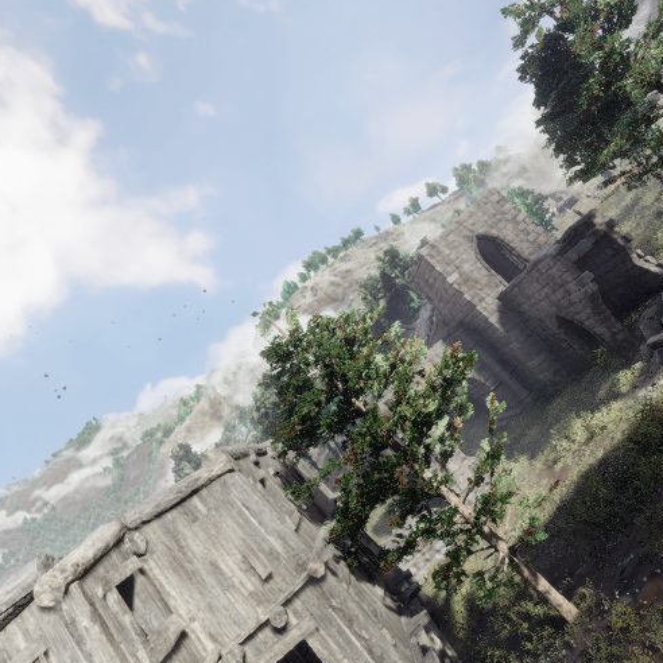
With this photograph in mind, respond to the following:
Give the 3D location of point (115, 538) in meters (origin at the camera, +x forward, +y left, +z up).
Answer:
(8.23, 3.97, -3.77)

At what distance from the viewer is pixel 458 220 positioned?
76.6 feet

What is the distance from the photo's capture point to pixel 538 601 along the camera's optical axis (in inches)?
479

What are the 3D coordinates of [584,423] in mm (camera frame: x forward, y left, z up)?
(16280, -9487, -3402)

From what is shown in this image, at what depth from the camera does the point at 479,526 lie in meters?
9.74

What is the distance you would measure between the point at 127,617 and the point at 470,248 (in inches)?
833

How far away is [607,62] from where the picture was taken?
1163 centimetres

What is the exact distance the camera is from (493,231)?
75.7 ft

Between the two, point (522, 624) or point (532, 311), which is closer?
point (522, 624)

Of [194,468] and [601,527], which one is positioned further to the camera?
[194,468]

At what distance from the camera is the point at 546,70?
14378 millimetres

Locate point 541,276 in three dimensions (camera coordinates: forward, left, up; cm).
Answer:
(1793, -885, 234)

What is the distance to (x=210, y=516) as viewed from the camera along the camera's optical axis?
344 inches

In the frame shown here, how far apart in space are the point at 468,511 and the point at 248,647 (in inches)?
221

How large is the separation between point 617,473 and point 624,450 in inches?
32.6

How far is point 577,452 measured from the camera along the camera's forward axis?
15.6m

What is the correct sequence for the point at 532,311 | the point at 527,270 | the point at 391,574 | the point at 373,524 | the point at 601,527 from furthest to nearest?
the point at 373,524
the point at 532,311
the point at 527,270
the point at 391,574
the point at 601,527

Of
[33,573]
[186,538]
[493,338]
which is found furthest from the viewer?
[493,338]

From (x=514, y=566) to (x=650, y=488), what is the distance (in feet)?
13.0

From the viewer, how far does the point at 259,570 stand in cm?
831

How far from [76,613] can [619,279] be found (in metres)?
21.8

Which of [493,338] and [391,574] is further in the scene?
[493,338]

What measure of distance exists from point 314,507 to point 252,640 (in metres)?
4.80
